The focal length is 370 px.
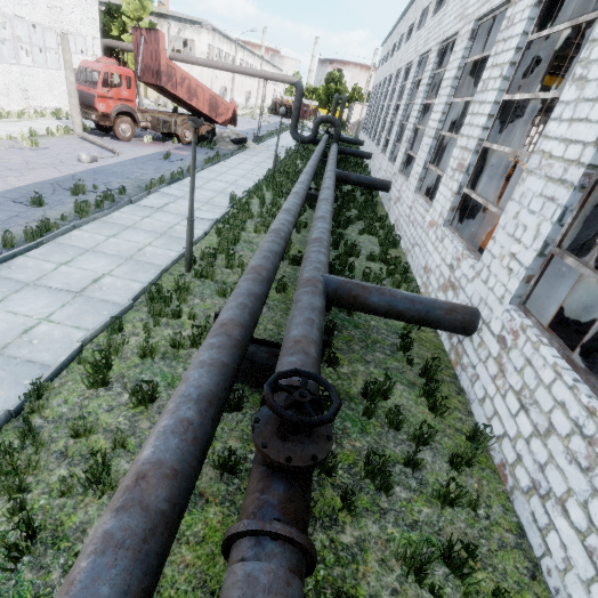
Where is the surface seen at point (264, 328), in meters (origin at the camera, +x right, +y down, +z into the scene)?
(-0.72, 0.60, 7.32)

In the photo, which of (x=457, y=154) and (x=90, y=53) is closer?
(x=457, y=154)

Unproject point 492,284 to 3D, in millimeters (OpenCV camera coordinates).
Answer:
(3462, -241, 6799)

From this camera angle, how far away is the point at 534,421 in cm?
487

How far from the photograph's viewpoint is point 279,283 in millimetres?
8636

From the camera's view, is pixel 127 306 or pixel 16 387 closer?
pixel 16 387

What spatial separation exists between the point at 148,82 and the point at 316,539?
2636 cm

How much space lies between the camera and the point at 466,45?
1206 centimetres

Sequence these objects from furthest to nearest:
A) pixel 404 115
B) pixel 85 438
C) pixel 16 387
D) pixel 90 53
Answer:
pixel 90 53 > pixel 404 115 > pixel 16 387 > pixel 85 438

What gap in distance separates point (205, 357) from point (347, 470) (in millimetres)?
2411

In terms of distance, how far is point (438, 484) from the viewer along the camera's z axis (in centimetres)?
489

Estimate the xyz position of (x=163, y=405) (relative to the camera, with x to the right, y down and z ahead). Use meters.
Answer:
(-1.94, 1.53, 5.05)

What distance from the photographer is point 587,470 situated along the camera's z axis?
155 inches

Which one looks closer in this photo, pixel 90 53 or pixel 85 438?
pixel 85 438

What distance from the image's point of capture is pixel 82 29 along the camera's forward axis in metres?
27.3

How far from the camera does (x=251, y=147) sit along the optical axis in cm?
2904

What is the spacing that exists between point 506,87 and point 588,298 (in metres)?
4.96

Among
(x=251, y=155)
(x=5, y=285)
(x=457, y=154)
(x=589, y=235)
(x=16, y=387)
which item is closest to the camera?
(x=16, y=387)

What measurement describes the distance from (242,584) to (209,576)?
138 cm

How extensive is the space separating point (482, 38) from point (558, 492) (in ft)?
44.9

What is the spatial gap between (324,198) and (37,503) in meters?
11.3

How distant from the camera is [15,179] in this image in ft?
39.9

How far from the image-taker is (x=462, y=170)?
966cm
